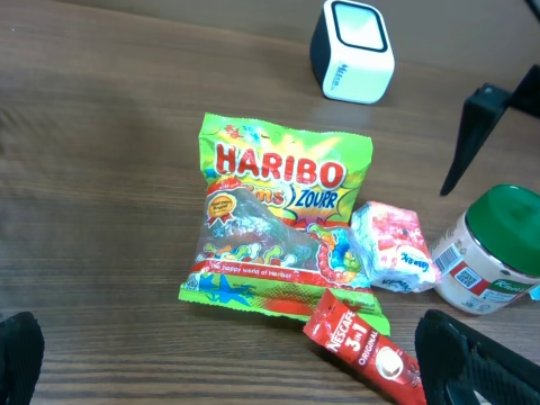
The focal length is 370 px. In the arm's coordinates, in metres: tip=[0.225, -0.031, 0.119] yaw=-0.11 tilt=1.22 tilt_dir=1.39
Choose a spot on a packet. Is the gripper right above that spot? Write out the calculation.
Packet: pixel (336, 327)
Going straight down, the gripper lands: below the image
Gap right in the image ≈ 0.089 m
Gap up in the image ≈ 0.059 m
Image right, in the arm's axes = (cos(yaw), sin(yaw)) = (cos(-0.11), sin(-0.11)) = (0.994, -0.110)
Image up, in the arm's axes = (-sin(yaw), cos(yaw)) = (0.110, 0.994)
Move = gap right · image right + gap up · image up = 0.089 · (0.994, -0.110) + 0.059 · (0.110, 0.994) = (0.095, 0.049) m
New position = tip + move = (0.225, -0.031) + (0.095, 0.049) = (0.320, 0.018) m
Distance to move = √(0.095² + 0.049²) = 0.107 m
Lined up (within 0.02 m)? 0.107 ≥ 0.02, so no
